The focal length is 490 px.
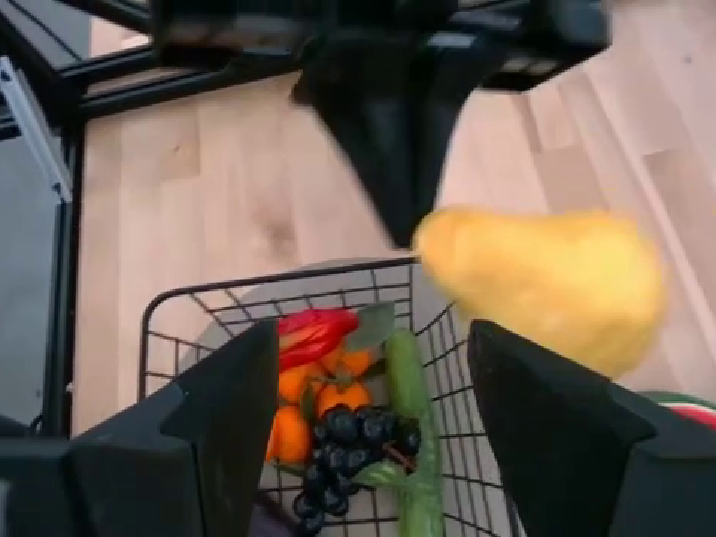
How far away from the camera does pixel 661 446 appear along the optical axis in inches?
2.32

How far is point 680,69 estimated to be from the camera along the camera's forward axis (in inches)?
20.00

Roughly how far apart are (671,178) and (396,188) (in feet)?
1.307

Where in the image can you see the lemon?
[543,284]

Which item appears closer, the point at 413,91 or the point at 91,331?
the point at 413,91

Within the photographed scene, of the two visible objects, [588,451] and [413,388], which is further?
[413,388]

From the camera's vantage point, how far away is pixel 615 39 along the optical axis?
52.8 centimetres

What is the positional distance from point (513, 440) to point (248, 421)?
47mm

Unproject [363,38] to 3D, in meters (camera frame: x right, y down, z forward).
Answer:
(0.002, -0.084, 0.172)

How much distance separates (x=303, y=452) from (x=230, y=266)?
200mm

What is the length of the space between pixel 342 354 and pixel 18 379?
5.053 ft

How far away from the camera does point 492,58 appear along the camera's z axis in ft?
0.630

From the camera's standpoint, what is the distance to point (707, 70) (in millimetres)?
505

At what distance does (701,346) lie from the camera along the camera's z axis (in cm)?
41.5

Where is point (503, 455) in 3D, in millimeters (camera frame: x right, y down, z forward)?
(27, 35, 90)

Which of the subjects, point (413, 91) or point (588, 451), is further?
point (413, 91)

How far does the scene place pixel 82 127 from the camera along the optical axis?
1.826 feet

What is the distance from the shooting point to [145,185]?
521 millimetres
